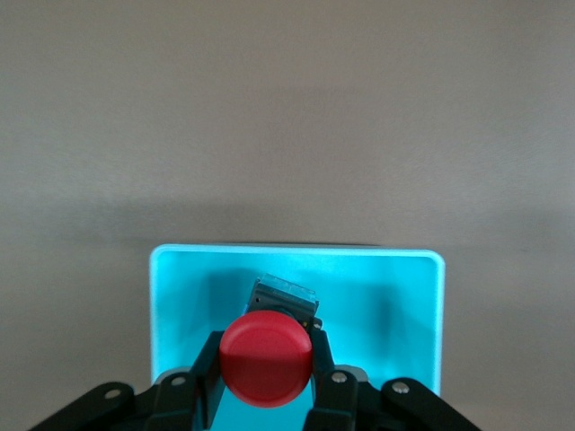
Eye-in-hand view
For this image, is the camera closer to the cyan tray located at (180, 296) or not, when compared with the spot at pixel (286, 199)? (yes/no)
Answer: Yes
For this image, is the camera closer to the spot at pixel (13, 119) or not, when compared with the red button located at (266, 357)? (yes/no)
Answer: No
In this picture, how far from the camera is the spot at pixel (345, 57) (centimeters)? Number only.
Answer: 23.2
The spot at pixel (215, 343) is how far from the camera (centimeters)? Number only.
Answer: 14.6
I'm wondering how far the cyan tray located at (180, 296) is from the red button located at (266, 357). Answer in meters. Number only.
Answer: 0.089
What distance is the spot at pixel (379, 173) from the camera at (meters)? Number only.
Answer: 0.236
